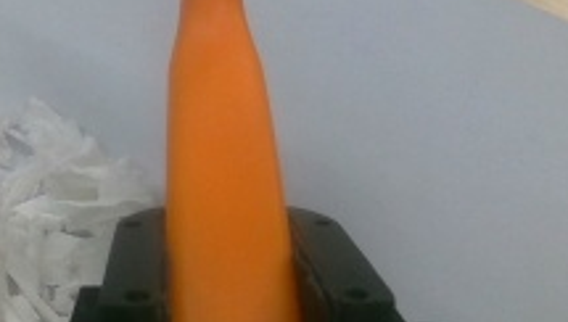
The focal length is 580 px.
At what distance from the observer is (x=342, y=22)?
271mm

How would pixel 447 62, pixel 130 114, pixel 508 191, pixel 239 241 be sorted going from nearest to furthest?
pixel 239 241 < pixel 130 114 < pixel 508 191 < pixel 447 62

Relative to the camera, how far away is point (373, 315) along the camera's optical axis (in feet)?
0.257

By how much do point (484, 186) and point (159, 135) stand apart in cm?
11.8

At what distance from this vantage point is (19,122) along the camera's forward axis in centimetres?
18.8

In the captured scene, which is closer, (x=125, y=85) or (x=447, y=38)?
(x=125, y=85)

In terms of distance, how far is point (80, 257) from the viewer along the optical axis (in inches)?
6.29

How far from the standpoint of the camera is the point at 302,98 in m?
0.232

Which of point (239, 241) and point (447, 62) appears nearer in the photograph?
point (239, 241)

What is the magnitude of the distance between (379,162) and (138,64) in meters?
0.098

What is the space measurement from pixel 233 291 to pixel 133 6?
0.615 feet

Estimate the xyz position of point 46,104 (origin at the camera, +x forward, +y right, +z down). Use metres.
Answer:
(0.197, -0.085, -0.021)

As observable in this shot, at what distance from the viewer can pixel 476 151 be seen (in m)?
0.235

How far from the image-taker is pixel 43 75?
20.7 centimetres

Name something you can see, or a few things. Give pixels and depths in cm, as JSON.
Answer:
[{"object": "orange brush handle", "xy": [223, 233], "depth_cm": 9.7}]

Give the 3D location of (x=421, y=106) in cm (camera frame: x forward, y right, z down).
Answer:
(24.5, 5.3, -2.1)

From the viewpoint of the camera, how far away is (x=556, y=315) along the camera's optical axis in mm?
193

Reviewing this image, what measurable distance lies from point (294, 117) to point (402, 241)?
62 mm
